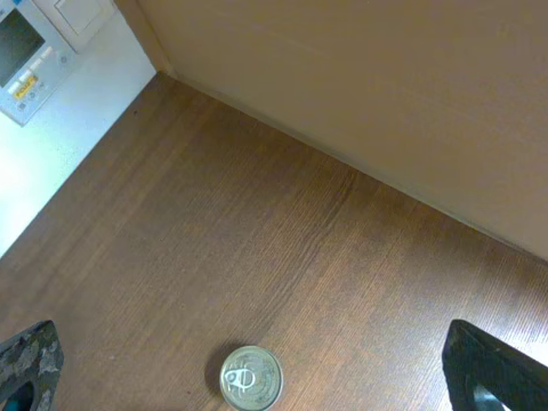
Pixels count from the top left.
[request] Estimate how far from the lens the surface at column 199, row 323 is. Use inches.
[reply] 19.8 in
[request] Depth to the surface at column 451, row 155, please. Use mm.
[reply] 421 mm
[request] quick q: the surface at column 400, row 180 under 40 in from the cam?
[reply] yes
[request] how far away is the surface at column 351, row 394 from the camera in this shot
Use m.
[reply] 0.455 m
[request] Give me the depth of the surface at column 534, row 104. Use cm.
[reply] 31.0 cm
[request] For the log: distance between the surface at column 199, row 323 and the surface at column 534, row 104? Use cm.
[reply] 44.3 cm
